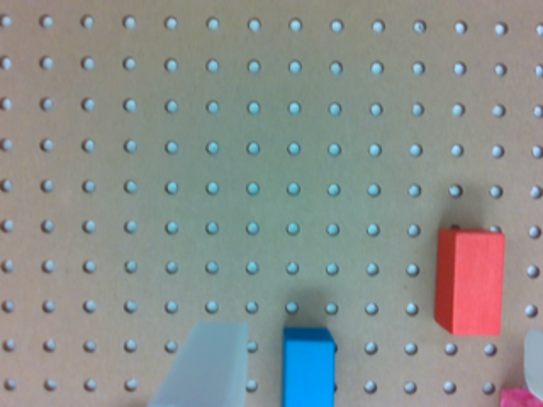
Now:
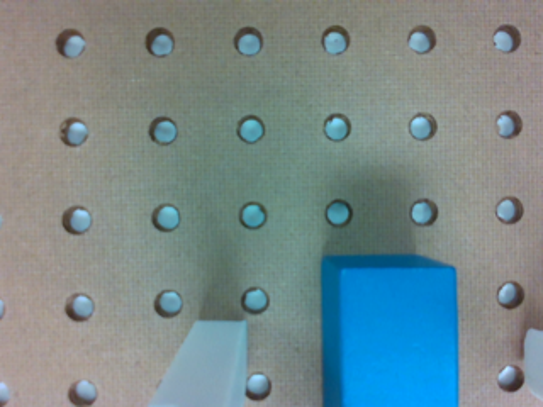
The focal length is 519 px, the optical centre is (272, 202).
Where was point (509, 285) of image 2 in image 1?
[371, 343]
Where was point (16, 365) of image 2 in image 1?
[141, 371]
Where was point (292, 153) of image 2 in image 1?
[271, 279]
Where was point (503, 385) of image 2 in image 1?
[366, 390]
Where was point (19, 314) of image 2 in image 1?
[143, 348]
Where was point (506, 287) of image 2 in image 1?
[370, 344]
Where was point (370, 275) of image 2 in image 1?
[298, 344]
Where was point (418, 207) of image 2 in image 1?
[329, 306]
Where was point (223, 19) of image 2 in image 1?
[241, 217]
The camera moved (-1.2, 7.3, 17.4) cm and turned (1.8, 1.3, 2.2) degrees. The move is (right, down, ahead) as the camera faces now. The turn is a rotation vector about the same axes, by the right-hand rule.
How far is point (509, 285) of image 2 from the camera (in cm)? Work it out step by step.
In image 1: (371, 343)
Lens distortion: small
With the camera's turn undone = (371, 343) rotated by (-1.8, -1.3, -2.2) degrees = (365, 356)
Shift in x = 365 - 509 = -144 px
Pixels from centre = 365 - 272 = 93 px
Depth = (focal length · move right - pixels from centre · move ahead) / shift = (519 · (-1.2) - 93 · 17.4) / (-144) = (-622.8 - 1618.2) / (-144) = -2241 / (-144) = 15.6 cm
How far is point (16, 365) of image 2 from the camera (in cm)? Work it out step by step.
In image 1: (141, 371)
Lens distortion: small
With the camera's turn undone = (141, 371) rotated by (-1.8, -1.3, -2.2) degrees = (134, 396)
Shift in x = 134 - 16 = 118 px
Pixels from centre = 134 - 272 = -138 px
Depth = (focal length · move right - pixels from centre · move ahead) / shift = (519 · (-1.2) - (-138) · 17.4) / 118 = (-622.8 - (-2401.2)) / 118 = 1778.4 / 118 = 15.1 cm
